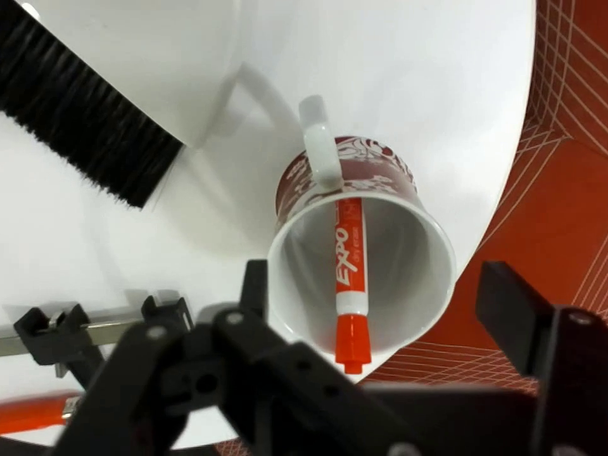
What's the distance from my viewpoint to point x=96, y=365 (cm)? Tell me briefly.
Point x=96, y=365 appears at a camera distance of 34.2 cm.
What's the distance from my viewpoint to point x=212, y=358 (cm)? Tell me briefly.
Point x=212, y=358 appears at a camera distance of 11.3 cm.
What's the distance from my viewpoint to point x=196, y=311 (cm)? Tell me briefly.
Point x=196, y=311 appears at a camera distance of 33.9 cm.
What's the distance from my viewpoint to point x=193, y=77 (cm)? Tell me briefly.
Point x=193, y=77 appears at a camera distance of 22.8 cm.
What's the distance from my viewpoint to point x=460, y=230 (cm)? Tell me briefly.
Point x=460, y=230 appears at a camera distance of 31.9 cm.
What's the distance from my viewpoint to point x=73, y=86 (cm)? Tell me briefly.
Point x=73, y=86 appears at a camera distance of 24.3 cm.
